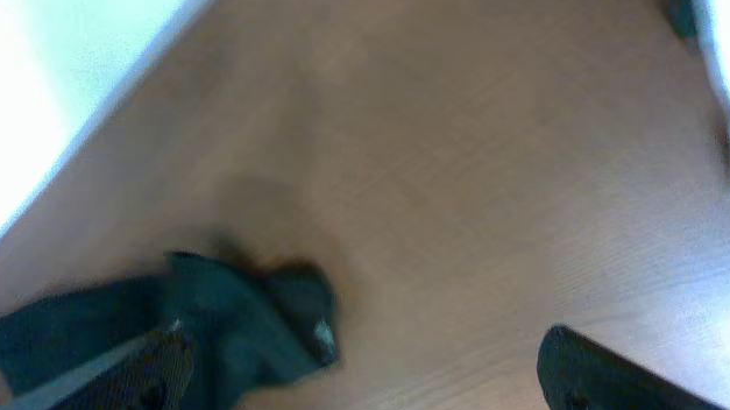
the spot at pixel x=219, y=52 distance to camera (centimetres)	35.8
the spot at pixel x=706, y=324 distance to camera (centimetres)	24.0
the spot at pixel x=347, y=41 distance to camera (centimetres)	31.2
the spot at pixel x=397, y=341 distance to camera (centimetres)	31.4
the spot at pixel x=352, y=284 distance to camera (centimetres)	32.6
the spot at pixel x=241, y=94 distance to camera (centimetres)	35.3
